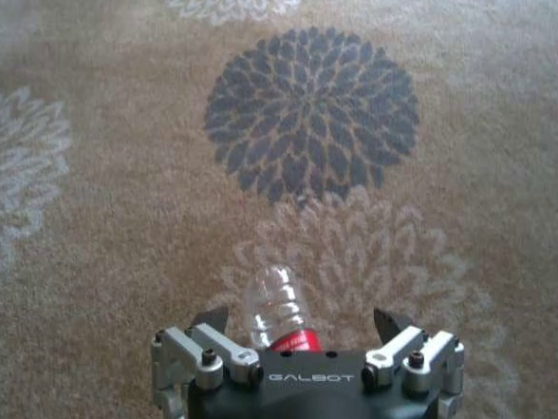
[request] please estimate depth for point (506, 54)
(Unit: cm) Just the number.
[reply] 56.7
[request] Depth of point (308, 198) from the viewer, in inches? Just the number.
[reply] 17.0
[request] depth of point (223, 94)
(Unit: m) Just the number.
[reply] 0.567
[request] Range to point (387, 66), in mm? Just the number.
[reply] 574
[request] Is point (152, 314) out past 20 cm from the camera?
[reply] Yep.
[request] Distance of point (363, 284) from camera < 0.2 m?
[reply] Nope.
